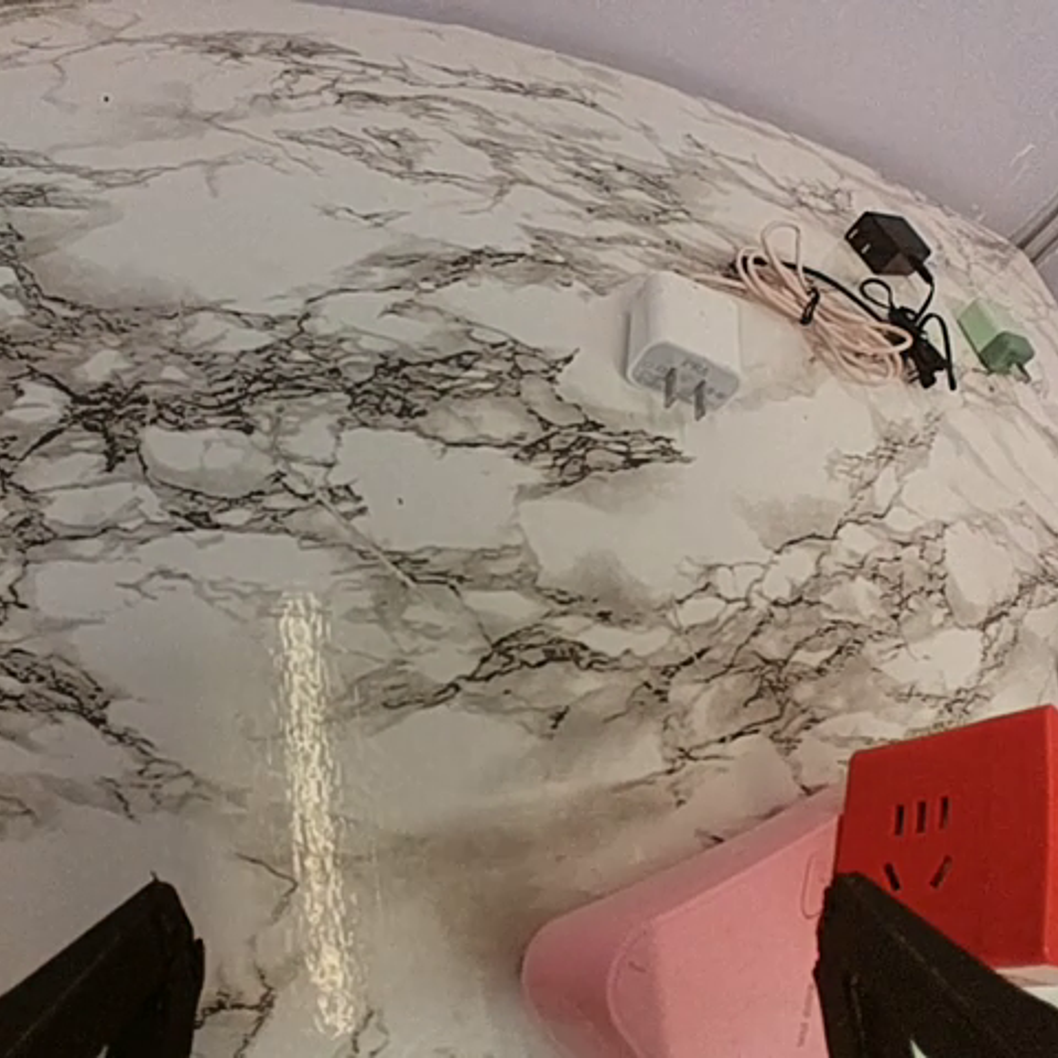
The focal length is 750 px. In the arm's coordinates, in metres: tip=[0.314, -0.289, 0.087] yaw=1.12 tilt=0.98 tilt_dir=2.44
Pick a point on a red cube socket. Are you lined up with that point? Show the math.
Red cube socket: at (981, 825)
Where the gripper would land if lowered vertically: (388, 924)
Error right in the image ≈ 0.112 m
Error up in the image ≈ 0.011 m
Image right, in the arm's axes = (cos(yaw), sin(yaw)) = (cos(1.12), sin(1.12)) = (0.436, 0.900)
Image up, in the arm's axes = (-sin(yaw), cos(yaw)) = (-0.900, 0.436)
Move = error right × image right + error up × image up = 0.112 × (0.436, 0.900) + 0.011 × (-0.900, 0.436) = (0.039, 0.106) m
Target = tip + move = (0.314, -0.289) + (0.039, 0.106) = (0.353, -0.183) m
Length of the move = √(0.039² + 0.106²) = 0.113 m
Lined up (within 0.02 m)? 0.113 ≥ 0.02, so no
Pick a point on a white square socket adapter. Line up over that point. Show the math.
White square socket adapter: at (684, 329)
Where the gripper would land if lowered vertically: (388, 924)
Error right in the image ≈ 0.091 m
Error up in the image ≈ 0.193 m
Image right, in the arm's axes = (cos(yaw), sin(yaw)) = (cos(1.12), sin(1.12)) = (0.436, 0.900)
Image up, in the arm's axes = (-sin(yaw), cos(yaw)) = (-0.900, 0.436)
Move = error right × image right + error up × image up = 0.091 × (0.436, 0.900) + 0.193 × (-0.900, 0.436) = (-0.134, 0.166) m
Target = tip + move = (0.314, -0.289) + (-0.134, 0.166) = (0.180, -0.123) m
Length of the move = √((-0.134)² + 0.166²) = 0.213 m
Lined up already (within 0.02 m)? 0.213 ≥ 0.02, so no
